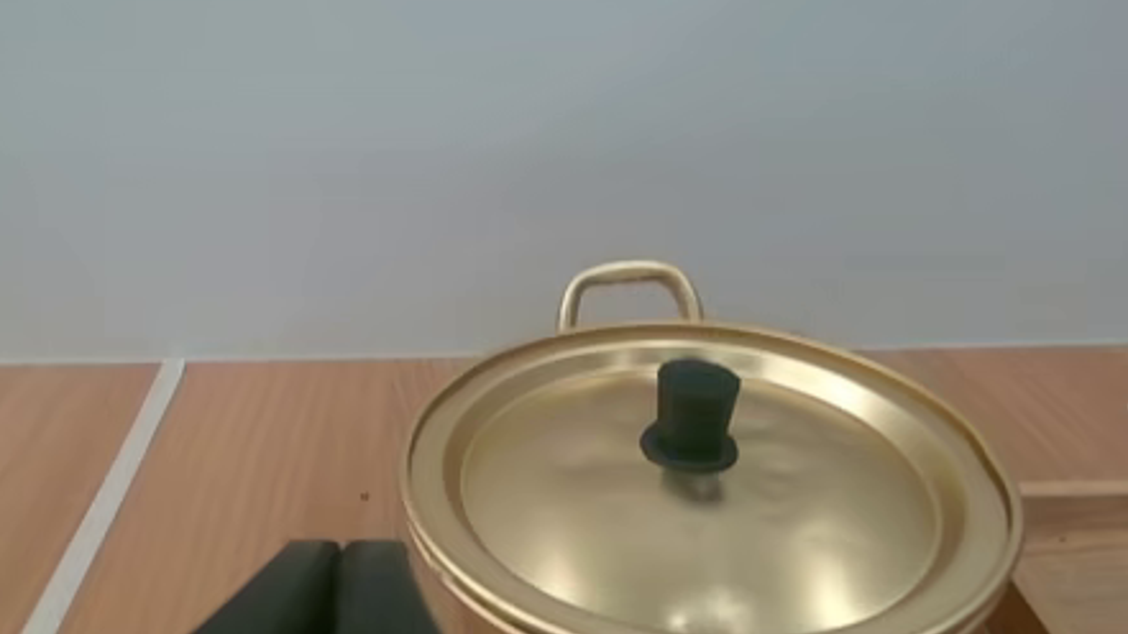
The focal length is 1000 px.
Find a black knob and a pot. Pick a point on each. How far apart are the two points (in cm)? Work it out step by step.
Black knob: pixel (691, 440), depth ≈ 27.6 cm
Pot: pixel (707, 543), depth ≈ 25.3 cm
Offset in the image plane ≈ 2.4 cm
Depth offset = 27.6 − 25.3 = 2.3 cm
Distance = √(offset in the image plane² + depth offset²) = √(2.4² + 2.3²) = 3.3 cm
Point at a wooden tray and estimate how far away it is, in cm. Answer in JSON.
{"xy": [1124, 619], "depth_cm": 31.4}
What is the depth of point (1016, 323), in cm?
49.3
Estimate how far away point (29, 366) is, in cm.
50.4
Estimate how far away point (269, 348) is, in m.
0.505
